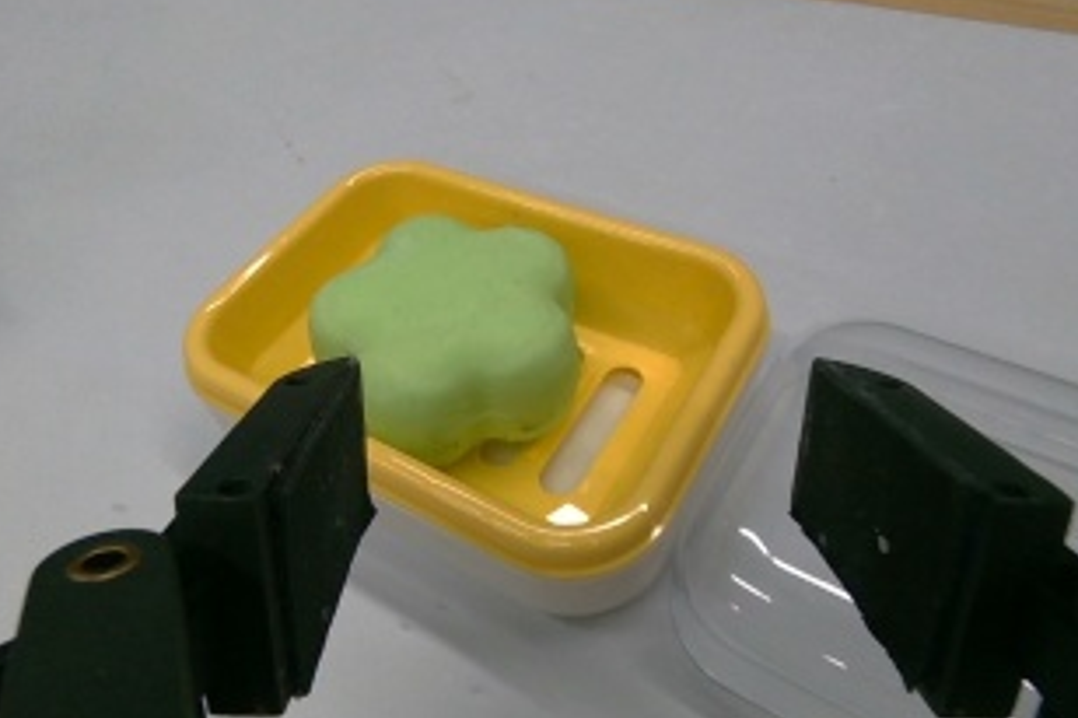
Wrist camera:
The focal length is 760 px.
Not the length, the width: how wide is the green flower-shaped soap? Give it in millimetres.
60 mm.

How far does the yellow soap dish located at (561, 502) sit from the green flower-shaped soap located at (449, 313)? Give it in millimetres.
51 mm.

